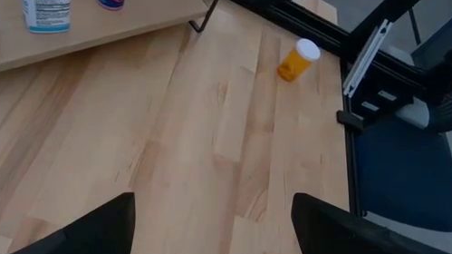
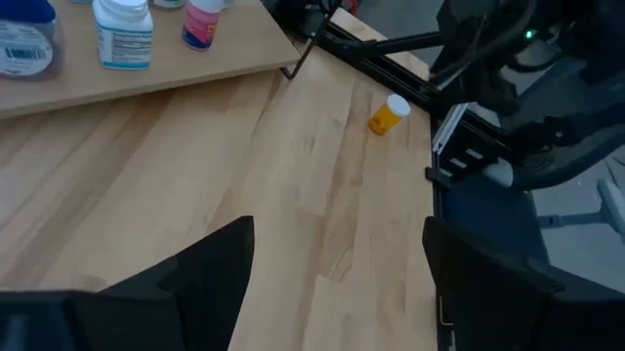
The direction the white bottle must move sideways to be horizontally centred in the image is right.
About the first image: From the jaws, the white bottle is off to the left as seen in the photo.
